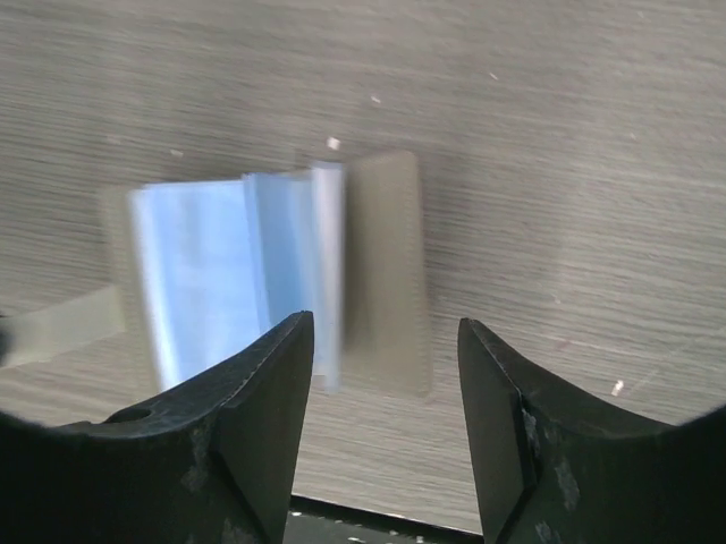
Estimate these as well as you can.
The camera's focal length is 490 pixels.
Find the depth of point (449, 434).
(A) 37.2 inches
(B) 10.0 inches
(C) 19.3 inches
B
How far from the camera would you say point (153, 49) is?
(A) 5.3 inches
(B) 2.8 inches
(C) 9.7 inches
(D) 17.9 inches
C
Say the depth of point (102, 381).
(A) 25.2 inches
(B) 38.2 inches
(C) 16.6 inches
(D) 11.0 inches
D
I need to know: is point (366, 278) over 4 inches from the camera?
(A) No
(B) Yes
B
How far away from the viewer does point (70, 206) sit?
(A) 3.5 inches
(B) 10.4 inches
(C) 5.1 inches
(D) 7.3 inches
B
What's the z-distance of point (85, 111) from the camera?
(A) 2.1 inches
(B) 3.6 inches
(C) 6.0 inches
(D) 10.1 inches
D
